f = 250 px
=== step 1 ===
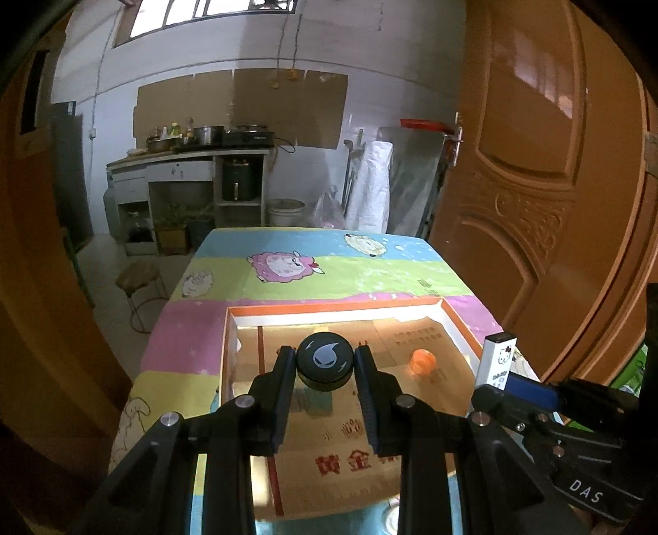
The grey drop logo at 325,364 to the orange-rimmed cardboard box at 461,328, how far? Straight line: 26.4 centimeters.
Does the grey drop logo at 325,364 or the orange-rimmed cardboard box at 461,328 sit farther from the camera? The orange-rimmed cardboard box is further.
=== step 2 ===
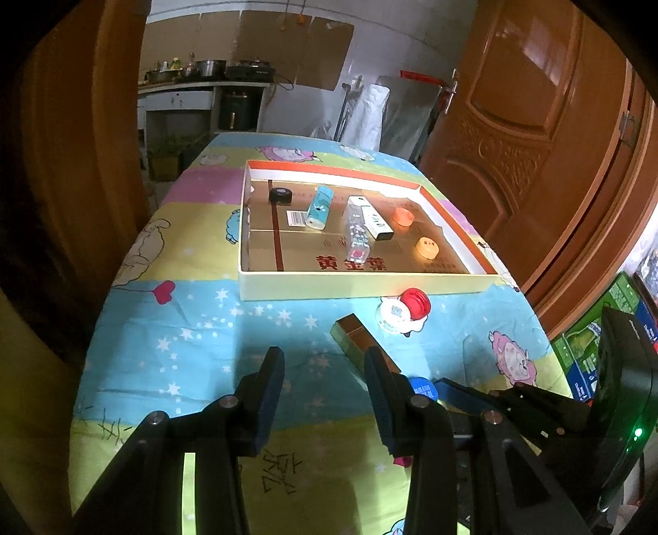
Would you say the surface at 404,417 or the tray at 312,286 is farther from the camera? The tray at 312,286 is further.
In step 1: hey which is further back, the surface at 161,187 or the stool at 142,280 The surface at 161,187, by depth.
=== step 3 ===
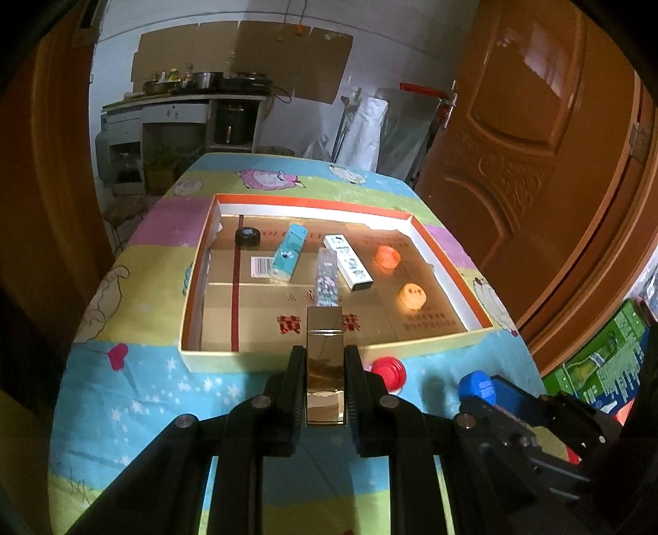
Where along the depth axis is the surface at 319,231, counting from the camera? Roughly 33.2 centimeters.
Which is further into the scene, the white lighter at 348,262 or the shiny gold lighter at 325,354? Looks like the white lighter.
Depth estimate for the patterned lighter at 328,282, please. The patterned lighter at 328,282 sits about 23.4 centimeters away.
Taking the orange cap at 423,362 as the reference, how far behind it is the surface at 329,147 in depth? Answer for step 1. My estimate is 155.3 centimeters.
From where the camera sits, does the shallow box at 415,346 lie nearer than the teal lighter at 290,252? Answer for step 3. Yes
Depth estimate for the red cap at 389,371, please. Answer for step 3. Estimated at 19.7 centimeters.
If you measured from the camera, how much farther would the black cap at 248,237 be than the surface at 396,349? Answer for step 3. 7.0 centimeters.
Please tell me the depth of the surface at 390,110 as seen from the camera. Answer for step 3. It's about 153.2 centimeters away.
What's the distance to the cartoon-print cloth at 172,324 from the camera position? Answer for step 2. I'd estimate 16.4 centimeters.
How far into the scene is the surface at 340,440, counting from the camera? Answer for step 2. That's 14.1 centimeters.
